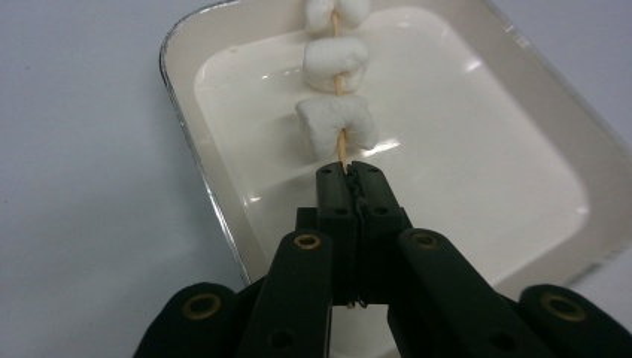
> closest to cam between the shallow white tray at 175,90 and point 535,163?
The shallow white tray at 175,90.
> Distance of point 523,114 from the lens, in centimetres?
14.8 centimetres, roughly.
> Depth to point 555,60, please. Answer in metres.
0.171 metres.
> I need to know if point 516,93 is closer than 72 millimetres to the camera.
No
